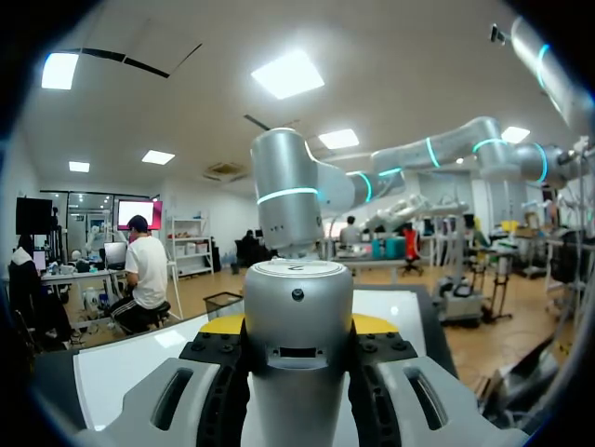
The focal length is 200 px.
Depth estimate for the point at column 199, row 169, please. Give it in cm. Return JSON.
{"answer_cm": 403.7}

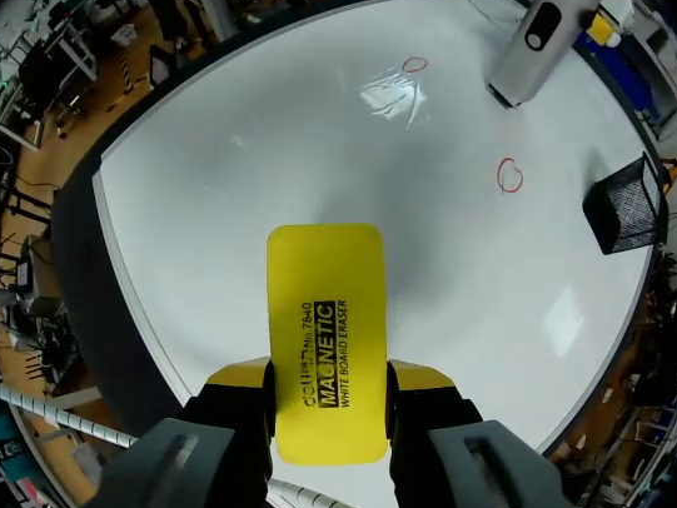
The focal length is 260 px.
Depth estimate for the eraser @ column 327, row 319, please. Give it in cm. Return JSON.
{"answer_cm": 9.6}

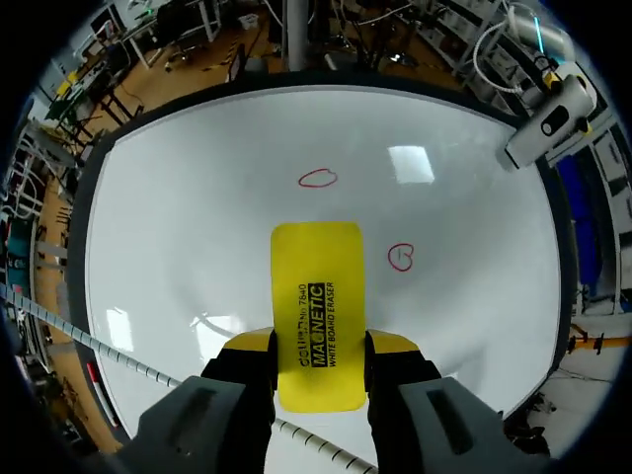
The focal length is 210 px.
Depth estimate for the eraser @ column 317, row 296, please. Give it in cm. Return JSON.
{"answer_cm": 9.5}

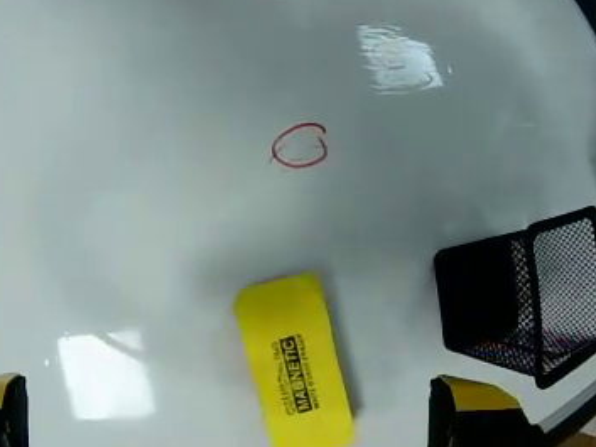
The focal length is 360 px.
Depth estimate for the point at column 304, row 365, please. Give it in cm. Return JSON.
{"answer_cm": 18.5}

